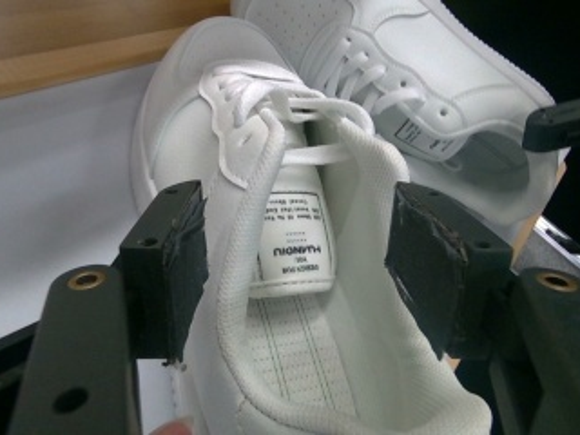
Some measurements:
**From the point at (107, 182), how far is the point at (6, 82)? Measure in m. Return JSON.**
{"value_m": 0.084}

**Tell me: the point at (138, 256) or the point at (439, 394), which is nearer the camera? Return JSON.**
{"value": "point at (138, 256)"}

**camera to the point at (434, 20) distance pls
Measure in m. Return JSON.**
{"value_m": 0.270}

